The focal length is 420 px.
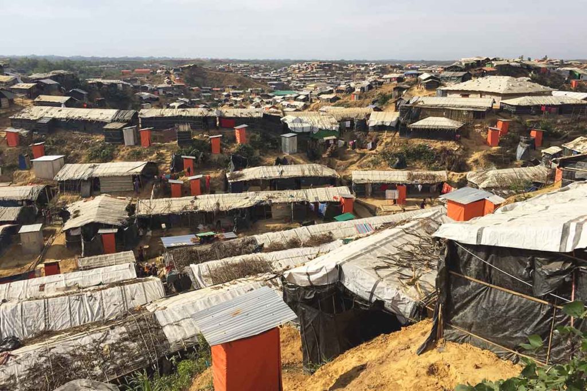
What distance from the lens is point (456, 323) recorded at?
339 inches

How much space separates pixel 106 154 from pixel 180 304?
2366 centimetres

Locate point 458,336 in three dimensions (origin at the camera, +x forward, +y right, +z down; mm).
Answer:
(8555, 3353, 2869)

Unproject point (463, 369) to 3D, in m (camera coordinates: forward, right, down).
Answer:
(7.71, 3.12, 3.20)

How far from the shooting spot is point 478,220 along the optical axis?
31.2 ft

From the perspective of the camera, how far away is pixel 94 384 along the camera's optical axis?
25.3 ft

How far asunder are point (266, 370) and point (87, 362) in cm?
599

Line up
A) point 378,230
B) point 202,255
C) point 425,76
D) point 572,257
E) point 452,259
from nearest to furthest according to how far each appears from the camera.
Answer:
point 572,257 → point 452,259 → point 378,230 → point 202,255 → point 425,76

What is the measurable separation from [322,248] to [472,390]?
596 inches

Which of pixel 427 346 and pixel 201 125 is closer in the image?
pixel 427 346

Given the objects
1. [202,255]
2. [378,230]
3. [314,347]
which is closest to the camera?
[314,347]

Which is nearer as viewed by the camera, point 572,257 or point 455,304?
point 572,257

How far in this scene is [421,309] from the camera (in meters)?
9.93

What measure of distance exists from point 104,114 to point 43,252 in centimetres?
1780

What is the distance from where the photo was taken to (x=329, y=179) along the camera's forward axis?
30.8 metres

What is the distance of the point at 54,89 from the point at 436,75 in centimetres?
4891

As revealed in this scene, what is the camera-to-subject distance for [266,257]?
18.3 m

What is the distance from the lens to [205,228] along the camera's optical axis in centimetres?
2594

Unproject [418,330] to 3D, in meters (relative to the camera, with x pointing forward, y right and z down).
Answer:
(9.52, 2.82, 3.06)

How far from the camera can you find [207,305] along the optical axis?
14.1 m

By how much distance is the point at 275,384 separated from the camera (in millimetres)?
8539

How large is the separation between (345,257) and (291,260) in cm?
722

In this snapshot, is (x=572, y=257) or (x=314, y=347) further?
(x=314, y=347)
